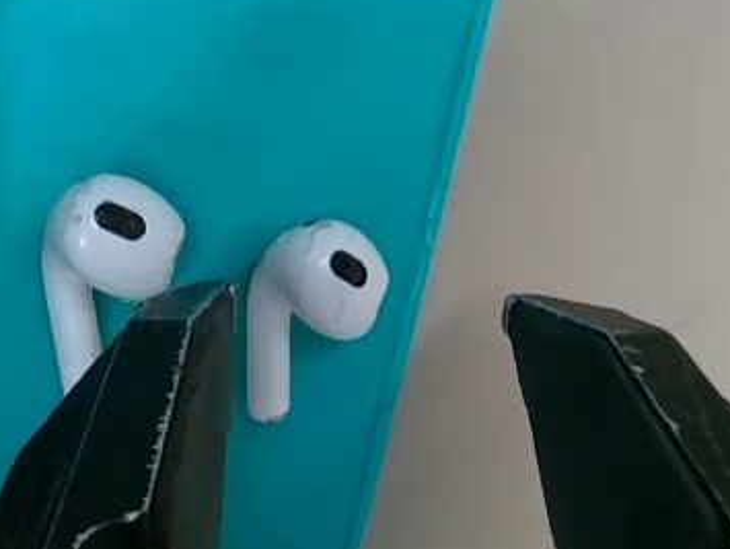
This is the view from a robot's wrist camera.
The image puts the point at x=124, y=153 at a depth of 10.4 cm.
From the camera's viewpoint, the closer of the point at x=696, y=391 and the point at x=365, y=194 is the point at x=696, y=391.
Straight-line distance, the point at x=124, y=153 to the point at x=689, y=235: 8.3 cm.
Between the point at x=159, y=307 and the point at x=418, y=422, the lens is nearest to the point at x=159, y=307.
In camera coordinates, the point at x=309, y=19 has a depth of 10.6 cm.
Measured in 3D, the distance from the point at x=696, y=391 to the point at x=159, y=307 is 5.7 cm.
